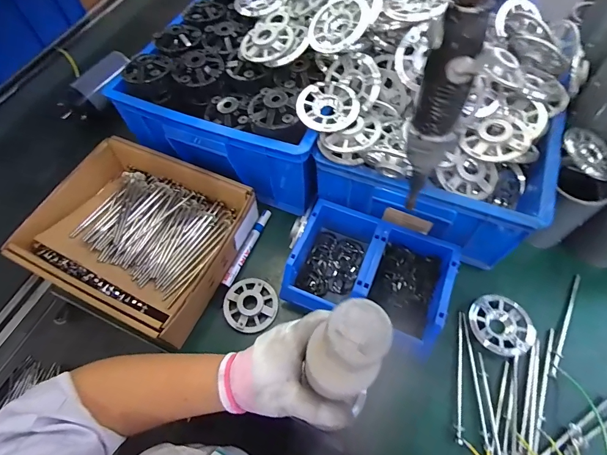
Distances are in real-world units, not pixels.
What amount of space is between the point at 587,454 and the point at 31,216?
803mm

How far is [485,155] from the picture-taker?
44.6 cm

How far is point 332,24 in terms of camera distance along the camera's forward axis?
465mm

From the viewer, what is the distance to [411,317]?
508 millimetres

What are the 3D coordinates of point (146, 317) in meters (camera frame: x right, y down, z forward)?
(-0.221, 0.126, 0.496)

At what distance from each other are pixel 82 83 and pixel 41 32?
0.481m

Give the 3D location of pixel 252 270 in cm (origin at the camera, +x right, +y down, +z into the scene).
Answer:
(-8.4, 7.0, 58.6)

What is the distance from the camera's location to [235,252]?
56.2 cm

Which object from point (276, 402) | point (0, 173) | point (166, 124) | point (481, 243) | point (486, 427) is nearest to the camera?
point (276, 402)

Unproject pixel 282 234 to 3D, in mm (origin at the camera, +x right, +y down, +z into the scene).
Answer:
(-38, 12, 640)

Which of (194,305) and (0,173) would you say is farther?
(0,173)

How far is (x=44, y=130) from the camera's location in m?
0.725

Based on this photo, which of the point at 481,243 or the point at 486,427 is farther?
the point at 481,243

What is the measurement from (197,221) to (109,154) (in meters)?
0.217

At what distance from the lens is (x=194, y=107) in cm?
55.5

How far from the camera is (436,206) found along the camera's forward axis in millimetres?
466

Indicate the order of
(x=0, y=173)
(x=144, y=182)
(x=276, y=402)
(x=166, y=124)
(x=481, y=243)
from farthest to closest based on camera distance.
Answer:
(x=0, y=173)
(x=144, y=182)
(x=166, y=124)
(x=481, y=243)
(x=276, y=402)

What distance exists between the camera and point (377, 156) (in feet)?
1.427

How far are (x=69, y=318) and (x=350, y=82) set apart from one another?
137.4cm

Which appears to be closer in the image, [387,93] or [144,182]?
[387,93]

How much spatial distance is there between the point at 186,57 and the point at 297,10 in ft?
0.612

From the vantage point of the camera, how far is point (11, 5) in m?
0.870

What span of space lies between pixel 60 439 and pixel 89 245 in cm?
30.8
